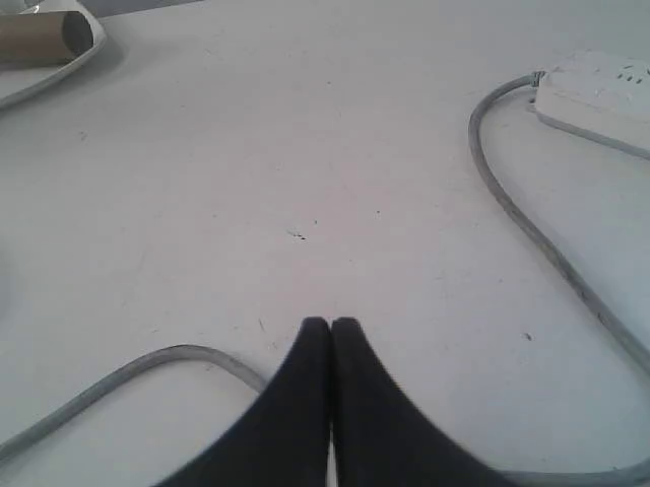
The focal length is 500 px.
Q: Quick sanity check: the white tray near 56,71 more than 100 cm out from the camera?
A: no
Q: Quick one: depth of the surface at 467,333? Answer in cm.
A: approximately 25.2 cm
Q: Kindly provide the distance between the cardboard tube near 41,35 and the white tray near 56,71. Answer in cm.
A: approximately 4.6 cm
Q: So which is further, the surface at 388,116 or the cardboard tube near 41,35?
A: the cardboard tube near 41,35
